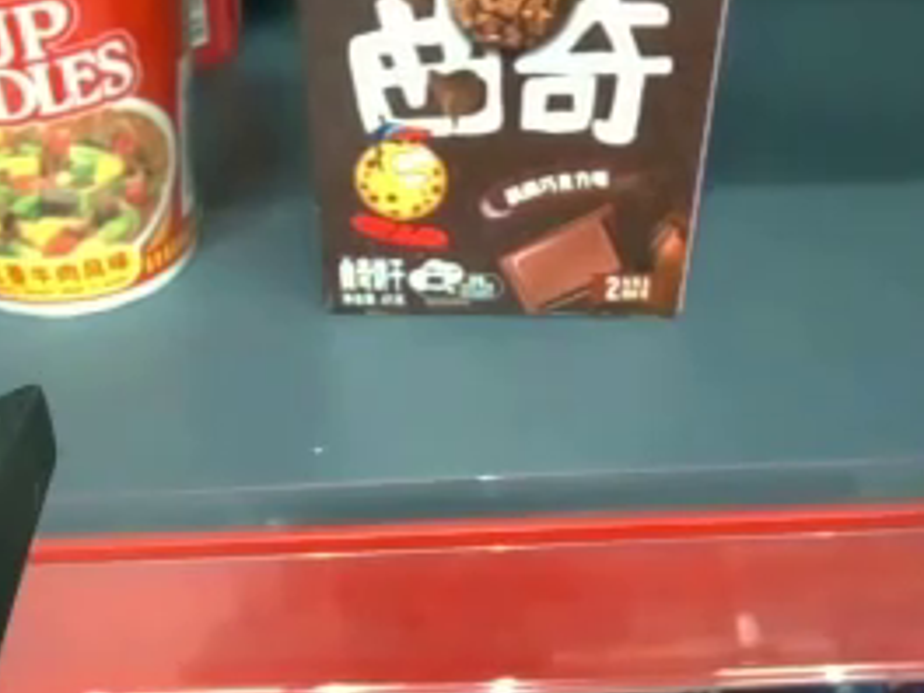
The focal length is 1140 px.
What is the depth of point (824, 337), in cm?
27.3
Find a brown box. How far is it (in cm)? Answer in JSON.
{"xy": [509, 64], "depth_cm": 23.7}
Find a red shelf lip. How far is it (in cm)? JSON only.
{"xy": [407, 610], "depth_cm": 23.7}
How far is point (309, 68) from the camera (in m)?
0.240
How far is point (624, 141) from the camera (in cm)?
24.8
